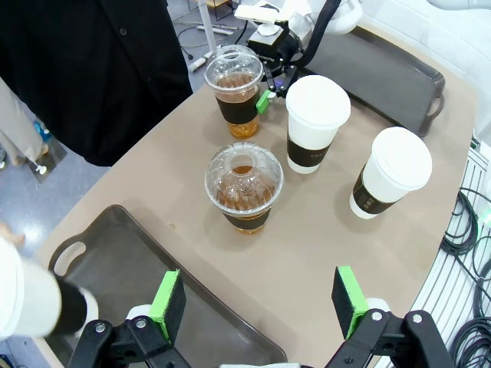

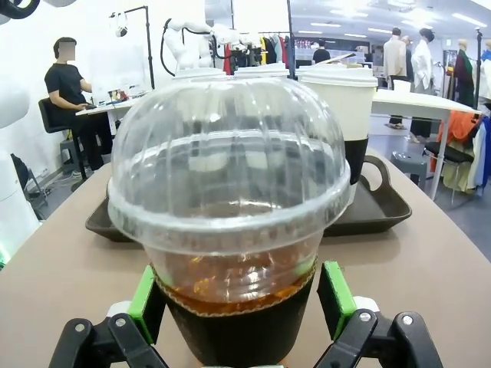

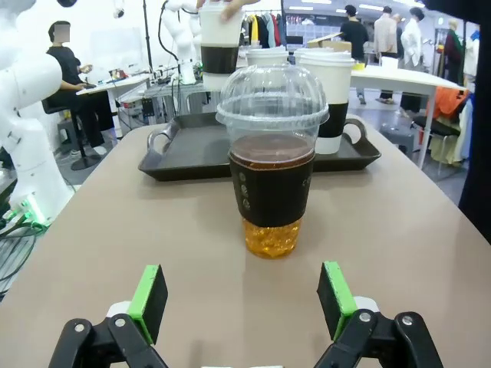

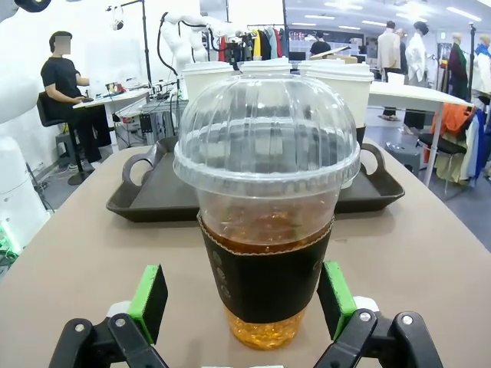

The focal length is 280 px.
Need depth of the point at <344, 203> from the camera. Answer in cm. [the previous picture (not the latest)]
Roughly 34.9 centimeters.
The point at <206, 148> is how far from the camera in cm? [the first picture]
I'd estimate 52.1 centimeters.
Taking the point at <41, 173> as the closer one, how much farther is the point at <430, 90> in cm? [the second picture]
Around 58.3 centimeters deeper.
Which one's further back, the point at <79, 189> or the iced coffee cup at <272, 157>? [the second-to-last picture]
The point at <79, 189> is further away.
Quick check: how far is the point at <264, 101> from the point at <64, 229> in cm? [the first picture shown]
They're about 44.9 centimeters apart.
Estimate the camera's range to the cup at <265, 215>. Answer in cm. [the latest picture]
The camera is 11.1 centimeters from the cup at <265, 215>.
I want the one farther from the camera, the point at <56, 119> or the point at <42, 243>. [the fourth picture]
The point at <56, 119>.
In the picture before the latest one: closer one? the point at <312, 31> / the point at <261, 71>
The closer one is the point at <261, 71>.
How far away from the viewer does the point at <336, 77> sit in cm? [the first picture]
Approximately 59.0 centimeters.
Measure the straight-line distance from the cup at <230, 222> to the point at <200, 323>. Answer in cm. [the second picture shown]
I'd say 4.9 centimeters.
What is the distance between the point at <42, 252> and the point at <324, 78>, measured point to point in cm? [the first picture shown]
It comes to 59.6 centimeters.
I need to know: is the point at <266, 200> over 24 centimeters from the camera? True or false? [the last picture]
false
